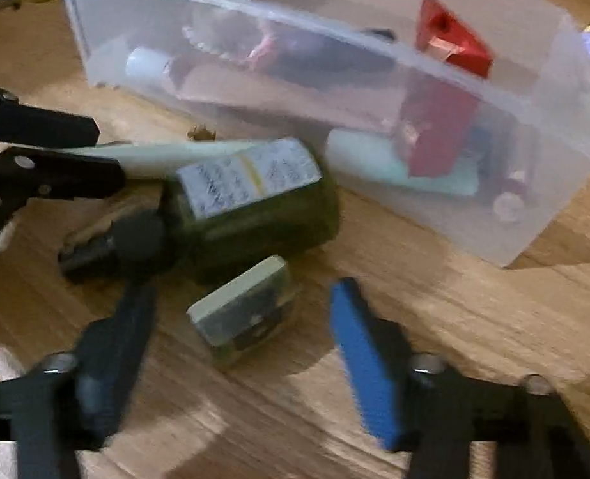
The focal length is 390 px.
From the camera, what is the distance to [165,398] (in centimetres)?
11.8

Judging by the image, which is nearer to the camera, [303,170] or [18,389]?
[18,389]

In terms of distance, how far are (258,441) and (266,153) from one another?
0.094m

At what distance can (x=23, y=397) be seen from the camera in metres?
0.059

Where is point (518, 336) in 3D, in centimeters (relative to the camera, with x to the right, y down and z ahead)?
(9.2, 4.2, 14.0)

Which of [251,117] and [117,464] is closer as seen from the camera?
[117,464]

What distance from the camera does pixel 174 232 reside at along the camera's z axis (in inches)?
4.57

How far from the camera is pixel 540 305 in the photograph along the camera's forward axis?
0.148 meters

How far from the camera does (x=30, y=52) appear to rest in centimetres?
23.3

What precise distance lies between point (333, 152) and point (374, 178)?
2.0 cm

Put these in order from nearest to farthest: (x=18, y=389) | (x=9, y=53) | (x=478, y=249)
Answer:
(x=18, y=389)
(x=478, y=249)
(x=9, y=53)

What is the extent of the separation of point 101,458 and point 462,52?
0.181 metres

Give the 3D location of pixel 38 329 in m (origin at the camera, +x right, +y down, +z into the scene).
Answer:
(-0.094, 0.037, 0.123)

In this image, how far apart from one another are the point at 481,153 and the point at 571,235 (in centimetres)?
10.1

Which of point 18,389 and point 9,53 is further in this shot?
point 9,53

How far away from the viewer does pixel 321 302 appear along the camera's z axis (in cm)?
14.4

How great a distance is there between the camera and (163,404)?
0.117m

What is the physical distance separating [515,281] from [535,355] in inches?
1.37

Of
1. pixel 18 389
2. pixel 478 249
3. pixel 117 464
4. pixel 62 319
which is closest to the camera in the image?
pixel 18 389

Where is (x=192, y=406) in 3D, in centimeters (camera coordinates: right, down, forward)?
(-3.1, 5.5, 11.7)

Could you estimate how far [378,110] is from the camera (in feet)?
0.432

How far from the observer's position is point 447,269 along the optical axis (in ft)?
0.512
